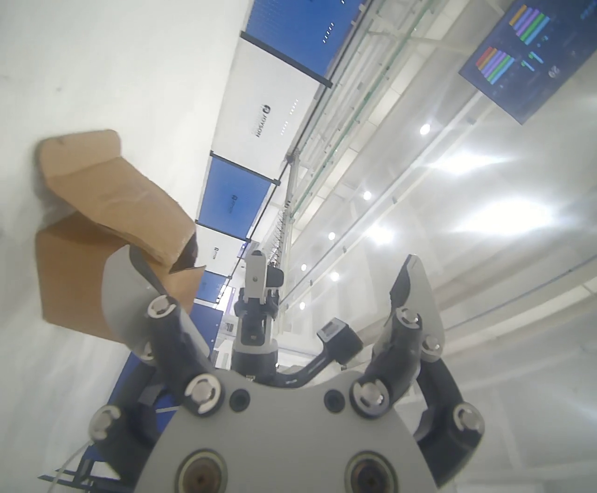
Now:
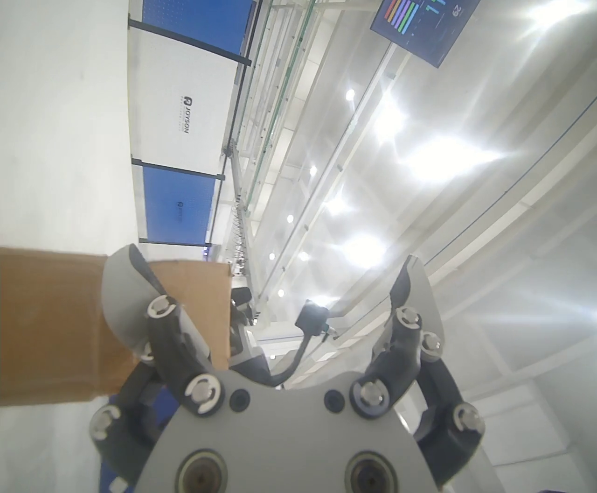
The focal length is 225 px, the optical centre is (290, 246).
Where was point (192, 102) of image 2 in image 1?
[270, 110]
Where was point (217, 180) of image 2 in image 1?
[272, 184]
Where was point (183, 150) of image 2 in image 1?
[251, 150]
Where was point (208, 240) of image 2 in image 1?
[249, 235]
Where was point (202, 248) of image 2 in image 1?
[242, 241]
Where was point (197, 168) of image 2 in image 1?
[258, 169]
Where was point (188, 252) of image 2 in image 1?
[229, 242]
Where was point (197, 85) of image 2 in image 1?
[278, 96]
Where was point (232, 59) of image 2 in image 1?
[315, 78]
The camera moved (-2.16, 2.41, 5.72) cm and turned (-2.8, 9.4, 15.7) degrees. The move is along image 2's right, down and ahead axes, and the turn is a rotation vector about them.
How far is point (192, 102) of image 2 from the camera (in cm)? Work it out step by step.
Match in image 1: (270, 110)
Lens distortion: small
Corrected for the turn = (270, 110) rotated by (2.8, -9.4, -15.7) degrees = (190, 105)
Disparity in y = 105 - 102 = 3 px, too small to triangulate
Estimated depth ≈ 254.3 cm
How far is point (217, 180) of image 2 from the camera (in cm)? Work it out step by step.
Match in image 1: (272, 184)
Lens distortion: small
Corrected for the turn = (272, 184) rotated by (2.8, -9.4, -15.7) degrees = (215, 183)
Disparity in y = 183 - 180 = 3 px, too small to triangulate
Estimated depth ≈ 339.9 cm
